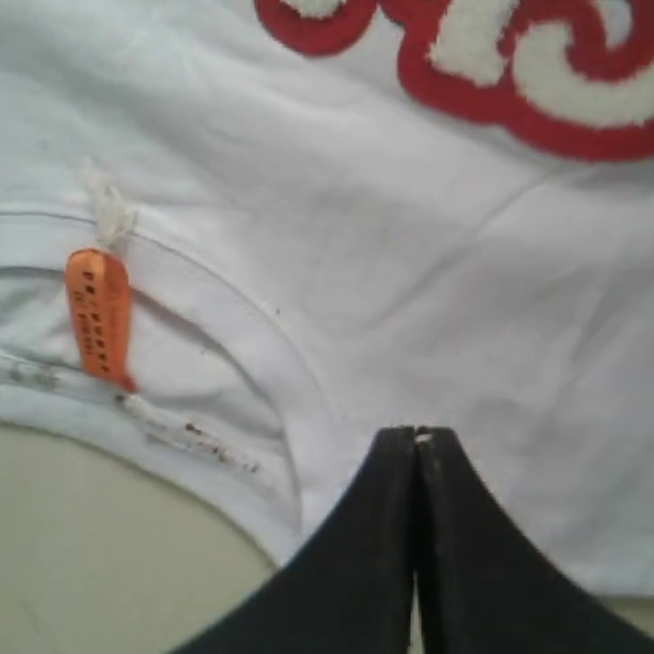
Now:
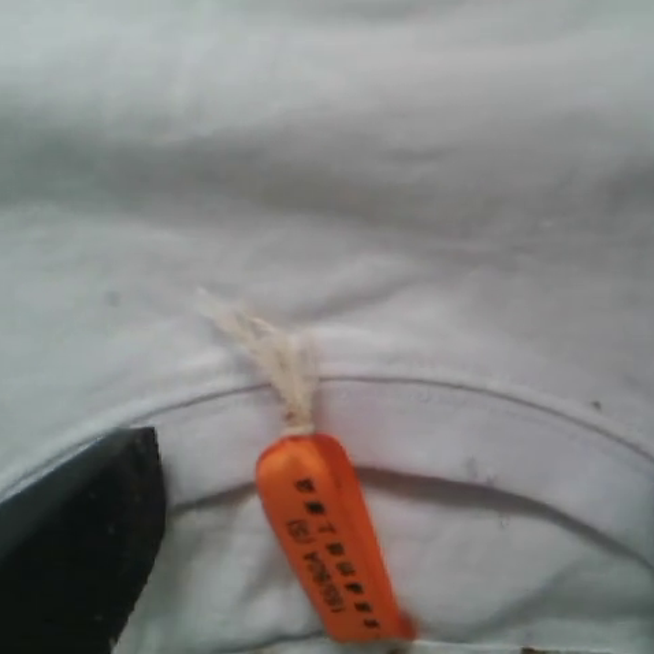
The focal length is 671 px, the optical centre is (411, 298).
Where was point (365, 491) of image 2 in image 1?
[133, 303]
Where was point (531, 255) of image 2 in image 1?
[272, 216]
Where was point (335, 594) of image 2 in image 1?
[90, 343]
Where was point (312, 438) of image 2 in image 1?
[104, 255]
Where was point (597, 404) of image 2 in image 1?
[278, 310]
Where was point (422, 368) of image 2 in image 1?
[191, 251]
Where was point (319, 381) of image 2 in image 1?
[129, 233]
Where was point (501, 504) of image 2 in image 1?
[205, 341]
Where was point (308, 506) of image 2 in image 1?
[86, 287]
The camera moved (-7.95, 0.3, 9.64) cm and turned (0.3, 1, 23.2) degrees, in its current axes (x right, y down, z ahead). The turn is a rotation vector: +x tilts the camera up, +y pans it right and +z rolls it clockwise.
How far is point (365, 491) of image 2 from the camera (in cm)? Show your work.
Same point in image 1: (133, 303)
Lens distortion: small
With the camera's turn undone = (133, 303) rotated by (-0.3, -1, -23.2) degrees = (145, 419)
Parallax in x = 145 - 365 = -220 px
Pixels from centre = 145 - 411 = -266 px
Depth = (focal length * move right - pixels from centre * move ahead) / parallax = (671 * (-7.95) - (-266) * 9.64) / (-220) = (-5334.45 - (-2564.24)) / (-220) = -2770.21 / (-220) = 12.6 cm
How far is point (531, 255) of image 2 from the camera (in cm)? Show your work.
Same point in image 1: (272, 216)
Lens distortion: small
With the camera's turn undone = (272, 216) rotated by (-0.3, -1, -23.2) degrees = (240, 283)
Parallax in x = 240 - 531 = -291 px
Pixels from centre = 240 - 411 = -171 px
Depth = (focal length * move right - pixels from centre * move ahead) / parallax = (671 * (-7.95) - (-171) * 9.64) / (-291) = (-5334.45 - (-1648.44)) / (-291) = -3686.01 / (-291) = 12.7 cm
